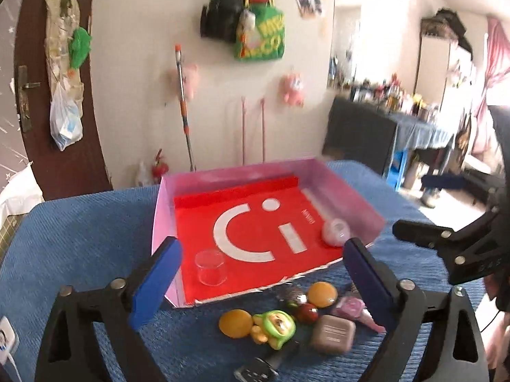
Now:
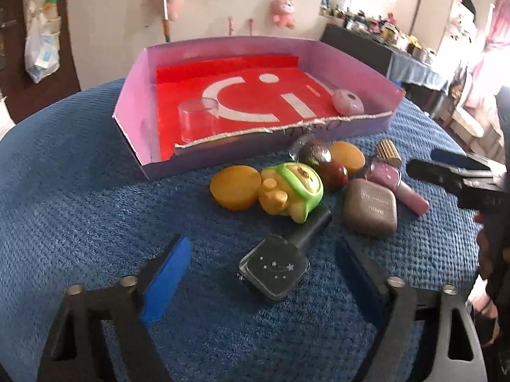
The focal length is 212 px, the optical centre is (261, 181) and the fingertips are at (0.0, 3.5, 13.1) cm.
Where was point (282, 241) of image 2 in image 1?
[260, 362]
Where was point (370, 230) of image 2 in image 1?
[326, 352]
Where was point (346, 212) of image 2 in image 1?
[312, 339]
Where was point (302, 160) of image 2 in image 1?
[284, 303]
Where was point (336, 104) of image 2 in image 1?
[325, 237]
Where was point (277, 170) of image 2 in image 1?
[262, 319]
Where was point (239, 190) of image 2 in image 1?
[237, 330]
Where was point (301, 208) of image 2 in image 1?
[275, 343]
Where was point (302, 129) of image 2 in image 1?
[285, 284]
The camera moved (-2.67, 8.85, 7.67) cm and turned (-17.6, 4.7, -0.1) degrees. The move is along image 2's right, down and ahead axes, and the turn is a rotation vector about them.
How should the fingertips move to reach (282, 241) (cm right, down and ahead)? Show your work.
In image 1: (260, 362)
Lens distortion: significant, but it mostly cancels in the depth
Corrected for the turn = (260, 362) rotated by (17.6, -4.7, 0.1) degrees = (244, 271)
Parallax in x = 244 - 282 = -38 px
Pixels from centre = 244 - 261 = -17 px
Depth = (focal length · move right - pixels from centre · move ahead) / parallax = (212 · (-2.67) - (-17) · 7.67) / (-38) = (-566.04 - (-130.39)) / (-38) = -435.65 / (-38) = 11.5 cm
Right of the camera ≈ 1.2 cm
Down from the camera ≈ 3.4 cm
From the fingertips = (right, down, depth) - fingertips = (1.2, 3.4, 11.5) - (0.0, 3.5, 13.1) = (1.2, -0.1, -1.6) cm
If I closed now, would that point be between the fingertips? yes
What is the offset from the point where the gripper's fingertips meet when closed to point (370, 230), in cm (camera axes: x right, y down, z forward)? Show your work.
In image 1: (326, 352)
Lens distortion: too large to triangulate
Depth ≈ 14.1 cm
Right of the camera ≈ 8.2 cm
Down from the camera ≈ 3.7 cm
From the fingertips = (right, down, depth) - fingertips = (8.2, 3.7, 14.1) - (0.0, 3.5, 13.1) = (8.2, 0.2, 1.0) cm
If I closed now, would that point be between the fingertips? no
